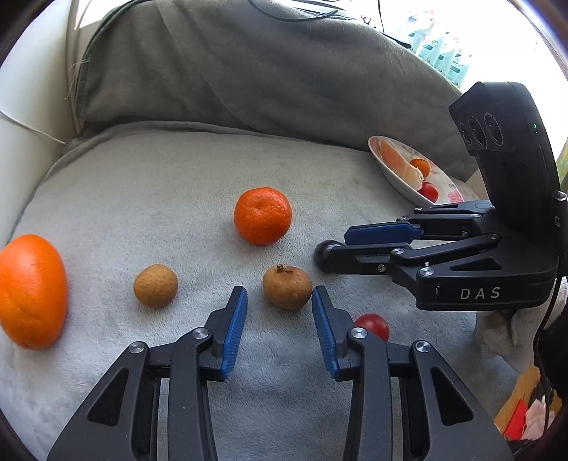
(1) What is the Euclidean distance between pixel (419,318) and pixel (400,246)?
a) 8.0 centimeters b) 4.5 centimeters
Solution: a)
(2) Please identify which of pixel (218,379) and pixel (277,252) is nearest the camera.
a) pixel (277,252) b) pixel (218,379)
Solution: b)
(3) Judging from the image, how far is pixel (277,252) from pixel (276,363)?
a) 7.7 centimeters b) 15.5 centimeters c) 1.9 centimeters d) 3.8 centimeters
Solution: a)
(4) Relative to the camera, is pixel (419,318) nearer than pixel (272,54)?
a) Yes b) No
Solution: a)
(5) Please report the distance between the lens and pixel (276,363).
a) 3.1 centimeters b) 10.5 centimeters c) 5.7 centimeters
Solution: b)
